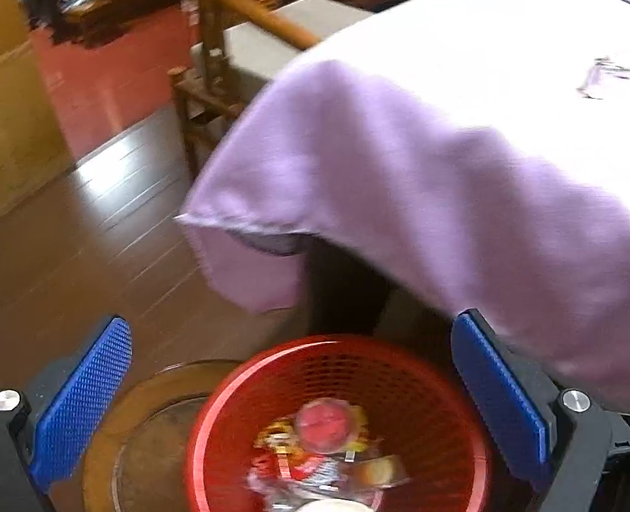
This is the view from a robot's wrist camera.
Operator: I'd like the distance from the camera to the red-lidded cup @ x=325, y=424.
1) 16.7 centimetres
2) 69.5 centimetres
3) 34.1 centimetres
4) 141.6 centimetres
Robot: 3
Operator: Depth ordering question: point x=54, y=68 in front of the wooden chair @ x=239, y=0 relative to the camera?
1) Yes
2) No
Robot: 2
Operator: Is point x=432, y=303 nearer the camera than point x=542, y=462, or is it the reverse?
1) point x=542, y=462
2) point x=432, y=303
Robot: 1
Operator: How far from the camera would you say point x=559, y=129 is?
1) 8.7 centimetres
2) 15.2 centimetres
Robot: 2
